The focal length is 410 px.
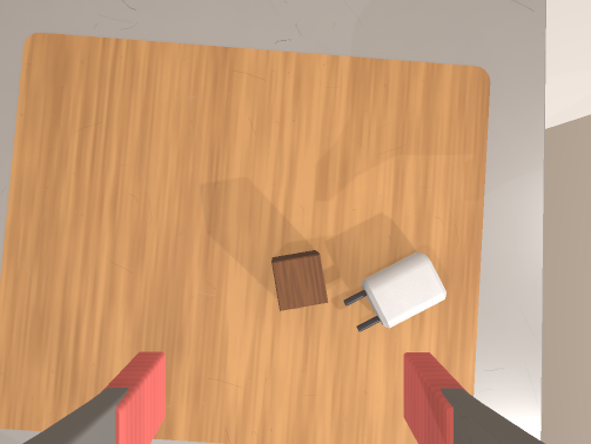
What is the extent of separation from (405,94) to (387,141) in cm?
3.6

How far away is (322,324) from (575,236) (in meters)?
0.658

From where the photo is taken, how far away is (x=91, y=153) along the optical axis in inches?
10.80

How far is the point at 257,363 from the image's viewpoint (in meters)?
0.282

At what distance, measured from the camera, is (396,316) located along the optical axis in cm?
26.6

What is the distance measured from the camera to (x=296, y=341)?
0.283 metres

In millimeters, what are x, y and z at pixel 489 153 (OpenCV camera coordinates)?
(135, -48, 287)

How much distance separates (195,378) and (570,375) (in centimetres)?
74.2

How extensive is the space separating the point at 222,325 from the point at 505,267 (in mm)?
199

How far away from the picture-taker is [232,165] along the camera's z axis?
10.98 inches

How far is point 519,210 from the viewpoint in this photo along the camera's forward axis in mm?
289

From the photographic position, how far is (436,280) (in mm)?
266

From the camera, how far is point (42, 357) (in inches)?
10.84

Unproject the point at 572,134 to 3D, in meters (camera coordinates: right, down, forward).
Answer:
(0.498, -0.158, 0.743)
